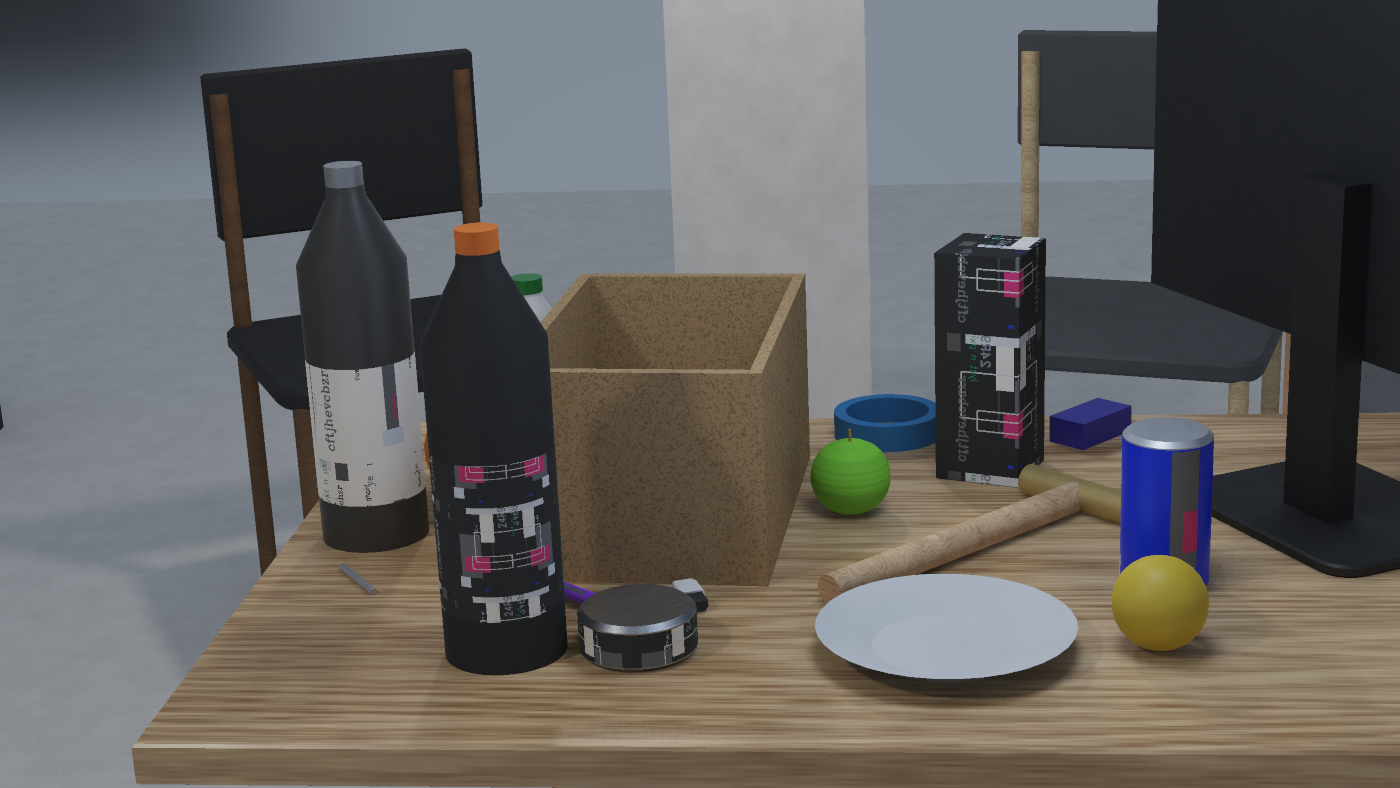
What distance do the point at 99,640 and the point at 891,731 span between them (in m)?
2.197

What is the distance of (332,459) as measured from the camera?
1.706 metres

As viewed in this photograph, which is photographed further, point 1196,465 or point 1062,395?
point 1062,395

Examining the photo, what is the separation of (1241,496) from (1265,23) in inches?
15.04

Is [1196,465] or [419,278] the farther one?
[419,278]

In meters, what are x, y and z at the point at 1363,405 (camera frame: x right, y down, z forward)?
(1.019, 0.018, 3.259)

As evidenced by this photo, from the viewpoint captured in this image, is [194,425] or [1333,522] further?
[194,425]

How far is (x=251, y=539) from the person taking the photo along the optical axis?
369.4 centimetres

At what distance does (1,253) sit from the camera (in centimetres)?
591.9

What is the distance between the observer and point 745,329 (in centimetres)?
186.7

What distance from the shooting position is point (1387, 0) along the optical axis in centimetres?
155.6

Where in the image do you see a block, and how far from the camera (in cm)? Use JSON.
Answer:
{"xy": [1089, 423], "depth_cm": 189.1}

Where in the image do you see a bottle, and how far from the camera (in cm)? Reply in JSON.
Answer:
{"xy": [493, 467], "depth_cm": 144.1}

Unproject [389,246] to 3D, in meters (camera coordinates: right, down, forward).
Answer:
(-0.245, -0.117, 1.677)

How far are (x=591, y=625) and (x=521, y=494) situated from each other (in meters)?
0.108

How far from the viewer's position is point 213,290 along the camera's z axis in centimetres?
541.4

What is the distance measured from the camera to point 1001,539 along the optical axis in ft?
5.503

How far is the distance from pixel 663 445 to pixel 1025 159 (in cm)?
183.8

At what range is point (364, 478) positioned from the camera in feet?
5.589
